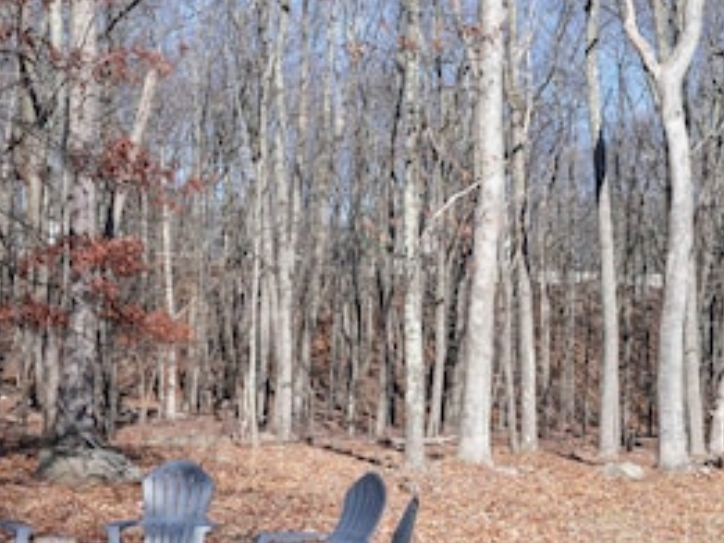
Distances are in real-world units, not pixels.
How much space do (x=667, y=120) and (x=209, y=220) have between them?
17137 mm

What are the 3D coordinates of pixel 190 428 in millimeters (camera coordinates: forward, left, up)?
(23634, 3760, -3442)

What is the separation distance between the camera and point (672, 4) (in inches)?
876

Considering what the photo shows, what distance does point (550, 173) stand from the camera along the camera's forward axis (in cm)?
3051

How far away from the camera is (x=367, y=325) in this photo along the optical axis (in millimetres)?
30389

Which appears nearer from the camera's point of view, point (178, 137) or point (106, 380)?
point (106, 380)

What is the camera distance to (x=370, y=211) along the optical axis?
93.5ft

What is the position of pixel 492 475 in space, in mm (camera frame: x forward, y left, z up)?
(14861, -1796, -2816)

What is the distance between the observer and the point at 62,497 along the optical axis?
1211cm

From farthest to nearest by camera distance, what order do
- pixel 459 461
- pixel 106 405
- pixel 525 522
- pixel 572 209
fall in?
1. pixel 572 209
2. pixel 106 405
3. pixel 459 461
4. pixel 525 522

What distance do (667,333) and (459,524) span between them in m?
5.96

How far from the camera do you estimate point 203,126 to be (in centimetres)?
2823

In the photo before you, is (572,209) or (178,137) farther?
(572,209)

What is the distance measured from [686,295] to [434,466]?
468 centimetres

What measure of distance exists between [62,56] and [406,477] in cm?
680

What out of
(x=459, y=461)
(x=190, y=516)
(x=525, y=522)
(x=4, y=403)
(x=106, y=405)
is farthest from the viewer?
(x=4, y=403)

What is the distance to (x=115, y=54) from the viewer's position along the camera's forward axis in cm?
1278

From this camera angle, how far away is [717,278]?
2752 centimetres

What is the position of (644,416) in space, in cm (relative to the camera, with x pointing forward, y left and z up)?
(3412, -890, -461)

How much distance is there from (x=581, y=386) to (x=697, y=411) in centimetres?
1875

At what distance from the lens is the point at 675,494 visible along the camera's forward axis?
14010 millimetres

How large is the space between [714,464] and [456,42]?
8.79 metres

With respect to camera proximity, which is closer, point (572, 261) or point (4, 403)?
point (4, 403)
